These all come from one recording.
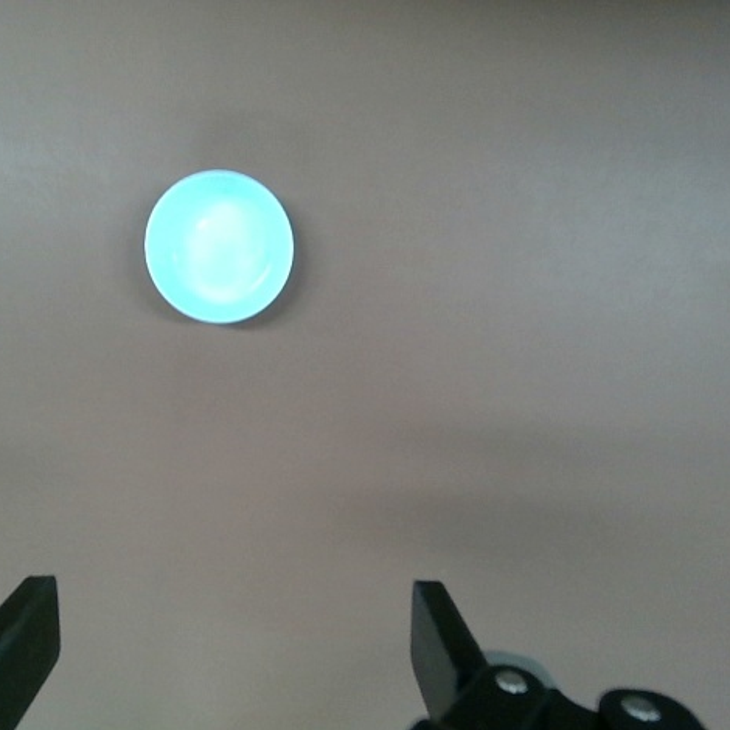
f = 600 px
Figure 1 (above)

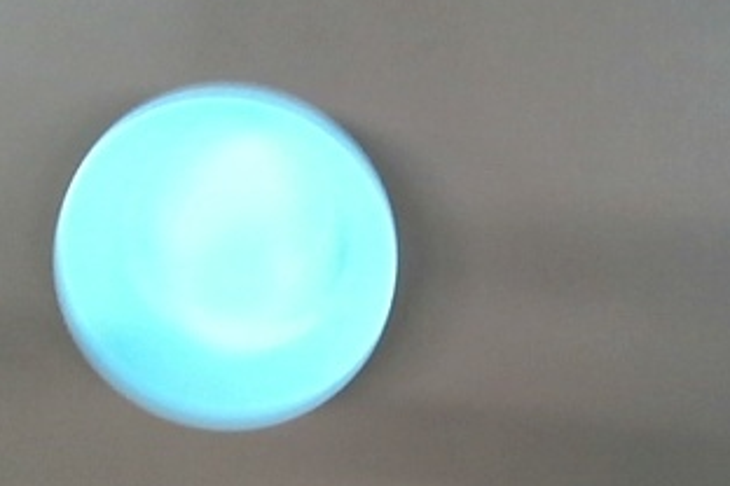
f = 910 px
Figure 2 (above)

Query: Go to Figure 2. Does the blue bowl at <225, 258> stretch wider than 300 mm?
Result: nope
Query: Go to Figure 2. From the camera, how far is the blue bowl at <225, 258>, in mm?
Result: It's roughly 344 mm from the lens.
